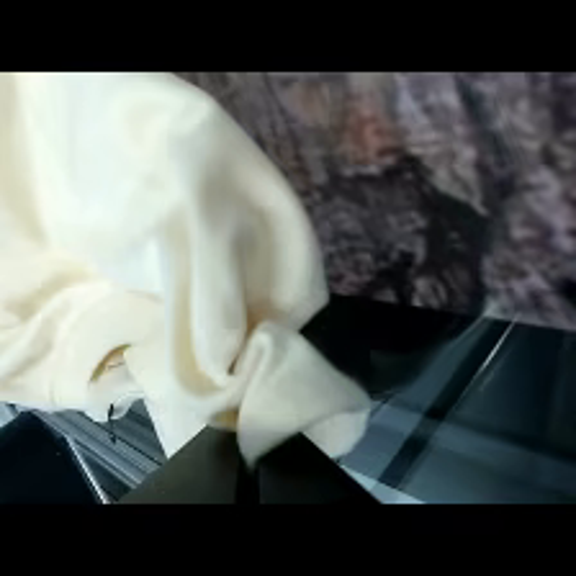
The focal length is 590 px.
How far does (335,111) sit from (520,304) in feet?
0.227

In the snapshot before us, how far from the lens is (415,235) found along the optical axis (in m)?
0.160

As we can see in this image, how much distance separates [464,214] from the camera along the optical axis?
14.5cm

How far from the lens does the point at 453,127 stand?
0.135 metres

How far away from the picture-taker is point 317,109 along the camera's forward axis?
162 mm

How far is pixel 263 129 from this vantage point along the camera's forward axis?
0.594ft

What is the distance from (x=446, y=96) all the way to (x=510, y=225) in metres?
0.033

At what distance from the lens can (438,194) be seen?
14.7cm

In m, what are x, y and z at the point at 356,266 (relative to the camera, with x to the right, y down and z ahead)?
(0.033, -0.017, 0.184)

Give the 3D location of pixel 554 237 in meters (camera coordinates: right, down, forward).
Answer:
(0.067, -0.018, 0.131)

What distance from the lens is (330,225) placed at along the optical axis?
18.2 centimetres

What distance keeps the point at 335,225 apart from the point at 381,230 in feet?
0.057

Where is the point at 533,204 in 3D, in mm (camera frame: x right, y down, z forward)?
(62, -26, 130)

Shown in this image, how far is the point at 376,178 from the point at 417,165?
0.014 m

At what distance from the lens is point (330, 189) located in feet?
0.570

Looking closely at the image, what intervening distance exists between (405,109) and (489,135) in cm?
2.2

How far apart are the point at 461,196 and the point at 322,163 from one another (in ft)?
0.145

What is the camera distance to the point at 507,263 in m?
0.143
